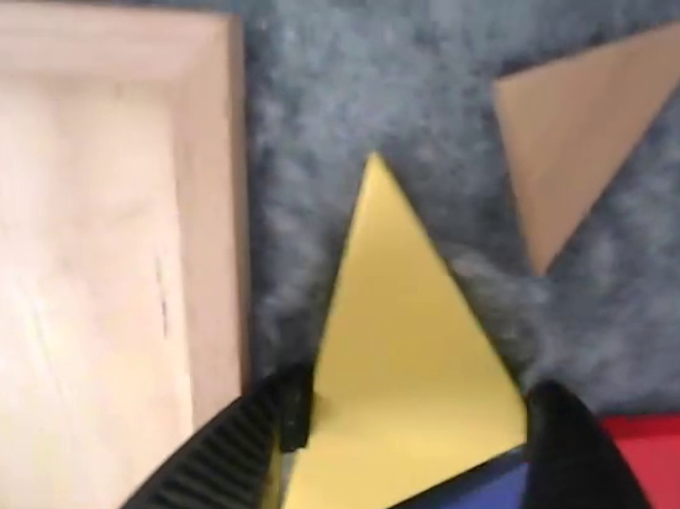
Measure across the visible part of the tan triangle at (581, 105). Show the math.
Physical size ≈ 2.1 cm
Endpoints: (530, 69), (635, 144)
Apparent size = √((635 − 530)² + (144 − 69)²) = 129 px
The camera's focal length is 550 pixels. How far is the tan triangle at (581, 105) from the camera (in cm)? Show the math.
Depth = focal length × physical size / apparent size = 550 × 2.1 / 129 = 9.0 cm
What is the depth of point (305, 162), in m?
0.100
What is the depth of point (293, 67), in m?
0.093
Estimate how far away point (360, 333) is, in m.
0.106
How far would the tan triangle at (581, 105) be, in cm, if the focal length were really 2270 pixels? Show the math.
Depth = focal length × physical size / apparent size = 2270 × 2.1 / 129 = 37.0 cm
